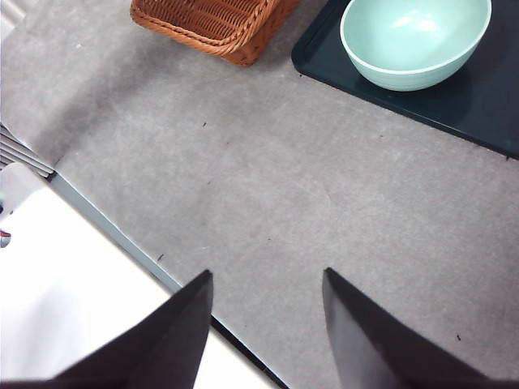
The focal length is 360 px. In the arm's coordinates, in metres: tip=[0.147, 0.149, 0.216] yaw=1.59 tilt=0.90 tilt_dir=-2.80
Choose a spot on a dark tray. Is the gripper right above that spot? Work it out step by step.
Dark tray: pixel (473, 105)
Going straight down, the gripper lands at: (357, 336)
Offset right in the image ~ 0.121 m
Offset up in the image ~ 0.186 m
Image right, in the arm's axes = (cos(yaw), sin(yaw)) = (cos(1.59), sin(1.59)) = (-0.019, 1.000)
Image up, in the arm's axes = (-sin(yaw), cos(yaw)) = (-1.000, -0.019)
Move = offset right * image right + offset up * image up = 0.121 * (-0.019, 1.000) + 0.186 * (-1.000, -0.019) = (-0.188, 0.117) m
New position = tip + move = (0.147, 0.149) + (-0.188, 0.117) = (-0.041, 0.266) m
Length of the move = sqrt((-0.188)**2 + 0.117**2) = 0.221 m
Lined up (within 0.02 m)? 0.221 >= 0.02, so no
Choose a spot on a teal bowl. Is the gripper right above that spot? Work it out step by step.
Teal bowl: pixel (406, 44)
Going straight down, the gripper lands at: (357, 336)
Offset right in the image ~ 0.078 m
Offset up in the image ~ 0.269 m
Image right, in the arm's axes = (cos(yaw), sin(yaw)) = (cos(1.59), sin(1.59)) = (-0.019, 1.000)
Image up, in the arm's axes = (-sin(yaw), cos(yaw)) = (-1.000, -0.019)
Move = offset right * image right + offset up * image up = 0.078 * (-0.019, 1.000) + 0.269 * (-1.000, -0.019) = (-0.270, 0.073) m
New position = tip + move = (0.147, 0.149) + (-0.270, 0.073) = (-0.123, 0.222) m
Length of the move = sqrt((-0.270)**2 + 0.073**2) = 0.280 m
Lined up (within 0.02 m)? 0.280 >= 0.02, so no
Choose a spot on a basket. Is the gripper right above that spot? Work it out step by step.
Basket: pixel (193, 23)
Going straight down, the gripper lands at: (357, 336)
Offset right in the image ~ -0.166 m
Offset up in the image ~ 0.382 m
Image right, in the arm's axes = (cos(yaw), sin(yaw)) = (cos(1.59), sin(1.59)) = (-0.019, 1.000)
Image up, in the arm's axes = (-sin(yaw), cos(yaw)) = (-1.000, -0.019)
Move = offset right * image right + offset up * image up = -0.166 * (-0.019, 1.000) + 0.382 * (-1.000, -0.019) = (-0.379, -0.173) m
New position = tip + move = (0.147, 0.149) + (-0.379, -0.173) = (-0.232, -0.024) m
Length of the move = sqrt((-0.379)**2 + (-0.173)**2) = 0.417 m
Lined up (within 0.02 m)? 0.417 >= 0.02, so no
